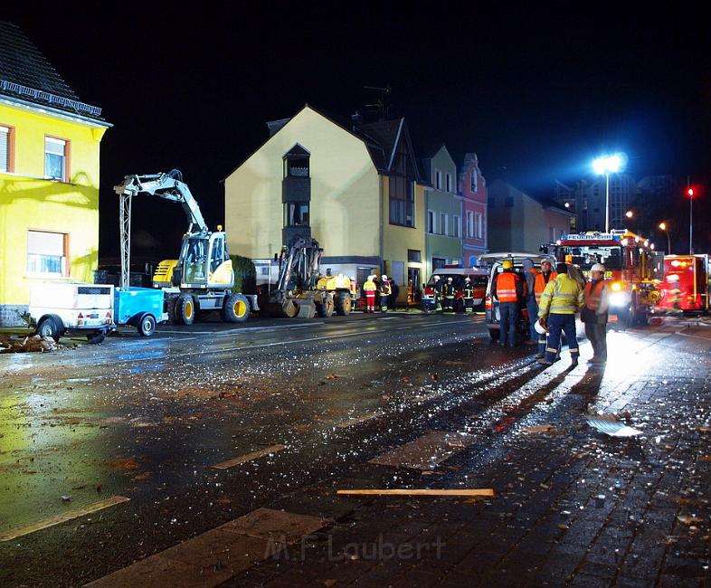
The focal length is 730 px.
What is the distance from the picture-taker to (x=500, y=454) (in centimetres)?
625

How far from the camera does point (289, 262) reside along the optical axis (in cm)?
3119

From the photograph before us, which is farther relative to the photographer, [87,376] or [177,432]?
[87,376]

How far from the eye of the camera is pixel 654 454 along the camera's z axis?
6227mm

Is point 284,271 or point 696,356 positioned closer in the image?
point 696,356

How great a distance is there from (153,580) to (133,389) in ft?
21.9

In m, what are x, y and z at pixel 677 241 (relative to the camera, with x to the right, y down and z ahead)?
(26.62, -4.38, 60.72)

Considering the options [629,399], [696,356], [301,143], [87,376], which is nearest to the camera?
[629,399]

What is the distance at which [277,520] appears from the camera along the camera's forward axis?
4.56 meters

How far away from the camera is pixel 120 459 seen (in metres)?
6.18

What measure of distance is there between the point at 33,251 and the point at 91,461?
71.3 ft

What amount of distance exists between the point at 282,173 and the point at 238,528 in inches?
1699

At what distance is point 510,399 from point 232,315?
19.0 meters

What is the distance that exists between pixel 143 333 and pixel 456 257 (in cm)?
3712

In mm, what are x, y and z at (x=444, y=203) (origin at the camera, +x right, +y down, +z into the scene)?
(6509, -6575, 53594)

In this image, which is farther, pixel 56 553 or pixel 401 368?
pixel 401 368

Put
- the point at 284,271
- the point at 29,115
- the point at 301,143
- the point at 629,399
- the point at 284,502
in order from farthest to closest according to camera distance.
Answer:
the point at 301,143 > the point at 284,271 > the point at 29,115 > the point at 629,399 > the point at 284,502

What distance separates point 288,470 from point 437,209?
47.7 m

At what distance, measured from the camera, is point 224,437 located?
7023 mm

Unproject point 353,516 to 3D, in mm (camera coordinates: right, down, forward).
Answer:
(-14, 1411, 4660)

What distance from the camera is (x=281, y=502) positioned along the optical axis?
16.3 ft

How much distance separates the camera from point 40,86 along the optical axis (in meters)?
26.1

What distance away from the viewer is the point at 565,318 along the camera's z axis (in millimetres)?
12312
